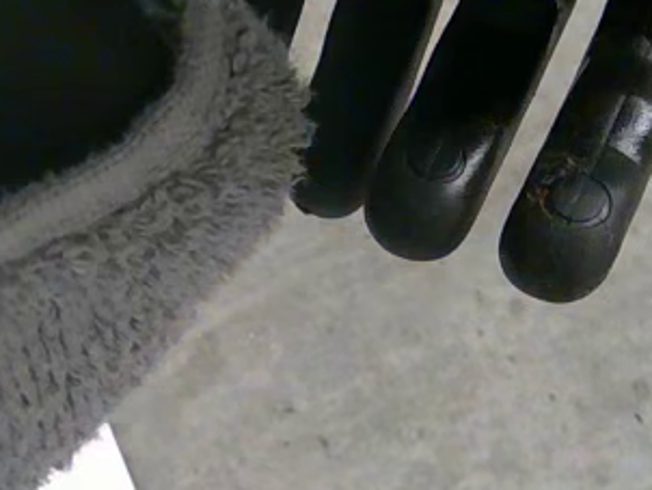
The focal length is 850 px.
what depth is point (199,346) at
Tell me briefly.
I'd estimate 0.720 m.
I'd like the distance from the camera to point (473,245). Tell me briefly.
The camera is 0.670 m from point (473,245).
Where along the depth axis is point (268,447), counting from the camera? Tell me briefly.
Estimated at 0.690 m.
